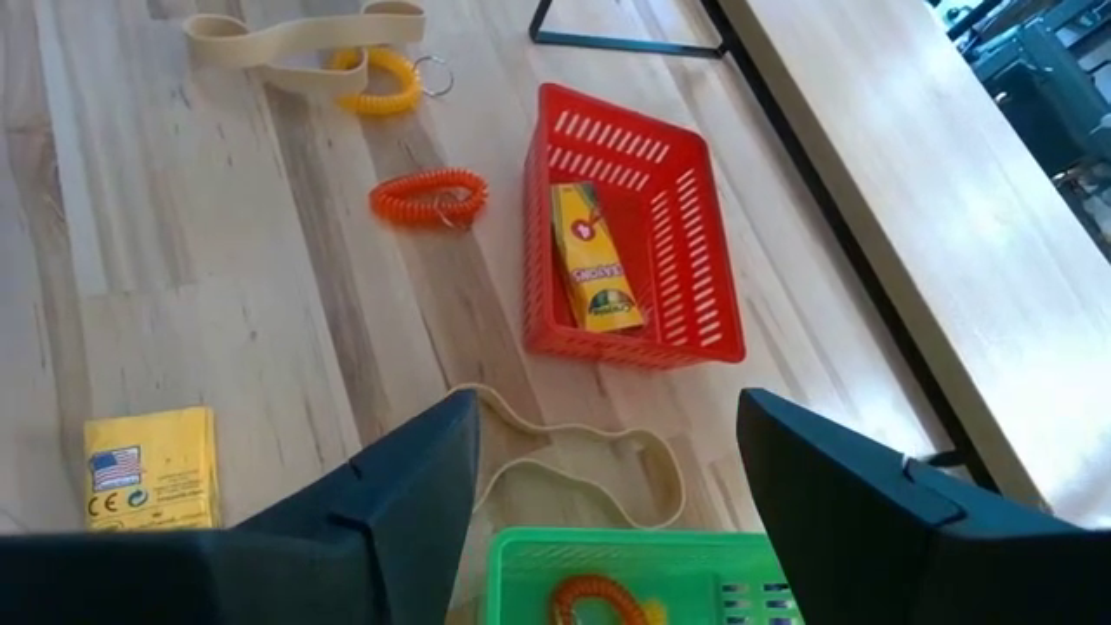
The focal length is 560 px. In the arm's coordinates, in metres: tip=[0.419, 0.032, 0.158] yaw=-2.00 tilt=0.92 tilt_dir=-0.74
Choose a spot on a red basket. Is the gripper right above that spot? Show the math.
Red basket: at (695, 297)
Spot straight below the gripper: (447, 526)
Offset right in the picture ≈ 0.125 m
Offset up in the picture ≈ 0.129 m
Picture right, in the arm's axes = (cos(yaw), sin(yaw)) = (cos(-2.00), sin(-2.00)) = (-0.416, -0.909)
Picture up, in the arm's axes = (-sin(yaw), cos(yaw)) = (0.909, -0.416)
Move = offset right × picture right + offset up × picture up = 0.125 × (-0.416, -0.909) + 0.129 × (0.909, -0.416) = (0.065, -0.167) m
New position = tip + move = (0.419, 0.032) + (0.065, -0.167) = (0.484, -0.135) m
Distance to move = √(0.065² + (-0.167)²) = 0.179 m
Lined up (within 0.02 m)? 0.179 ≥ 0.02, so no
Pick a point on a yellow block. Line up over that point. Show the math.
Yellow block: at (153, 467)
Spot straight below the gripper: (447, 526)
Offset right in the picture ≈ -0.110 m
Offset up in the picture ≈ 0.010 m
Picture right, in the arm's axes = (cos(yaw), sin(yaw)) = (cos(-2.00), sin(-2.00)) = (-0.416, -0.909)
Picture up, in the arm's axes = (-sin(yaw), cos(yaw)) = (0.909, -0.416)
Move = offset right × picture right + offset up × picture up = -0.110 × (-0.416, -0.909) + 0.010 × (0.909, -0.416) = (0.055, 0.096) m
New position = tip + move = (0.419, 0.032) + (0.055, 0.096) = (0.474, 0.128) m
Distance to move = √(0.055² + 0.096²) = 0.111 m
Lined up to begin with (within 0.02 m)? 0.111 ≥ 0.02, so no
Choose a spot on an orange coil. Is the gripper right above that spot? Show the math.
Orange coil: at (429, 197)
Spot straight below the gripper: (447, 526)
Offset right in the picture ≈ -0.030 m
Offset up in the picture ≈ 0.168 m
Picture right, in the arm's axes = (cos(yaw), sin(yaw)) = (cos(-2.00), sin(-2.00)) = (-0.416, -0.909)
Picture up, in the arm's axes = (-sin(yaw), cos(yaw)) = (0.909, -0.416)
Move = offset right × picture right + offset up × picture up = -0.030 × (-0.416, -0.909) + 0.168 × (0.909, -0.416) = (0.165, -0.043) m
New position = tip + move = (0.419, 0.032) + (0.165, -0.043) = (0.584, -0.011) m
Distance to move = √(0.165² + (-0.043)²) = 0.171 m
Lined up (within 0.02 m)? 0.171 ≥ 0.02, so no
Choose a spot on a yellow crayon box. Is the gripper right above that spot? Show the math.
Yellow crayon box: at (591, 261)
Spot straight below the gripper: (447, 526)
Offset right in the picture ≈ 0.063 m
Offset up in the picture ≈ 0.142 m
Picture right, in the arm's axes = (cos(yaw), sin(yaw)) = (cos(-2.00), sin(-2.00)) = (-0.416, -0.909)
Picture up, in the arm's axes = (-sin(yaw), cos(yaw)) = (0.909, -0.416)
Move = offset right × picture right + offset up × picture up = 0.063 × (-0.416, -0.909) + 0.142 × (0.909, -0.416) = (0.103, -0.116) m
New position = tip + move = (0.419, 0.032) + (0.103, -0.116) = (0.522, -0.084) m
Distance to move = √(0.103² + (-0.116)²) = 0.155 m
Lined up (within 0.02 m)? 0.155 ≥ 0.02, so no
